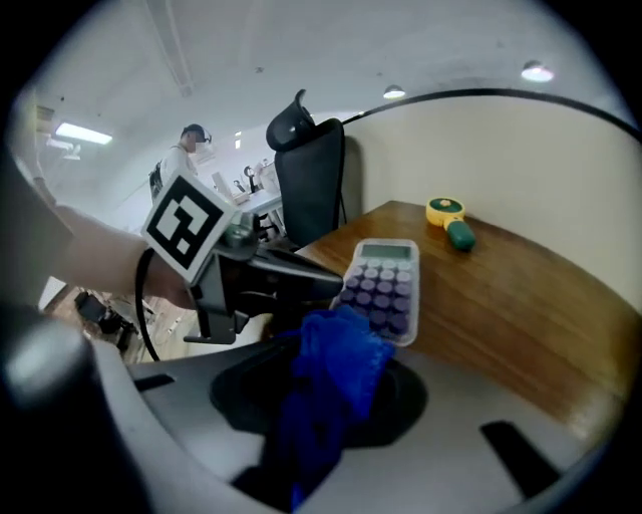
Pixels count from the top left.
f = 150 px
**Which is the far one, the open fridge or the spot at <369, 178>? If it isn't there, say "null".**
null

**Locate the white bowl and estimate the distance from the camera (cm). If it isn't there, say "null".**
null

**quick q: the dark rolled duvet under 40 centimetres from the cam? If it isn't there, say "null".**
null

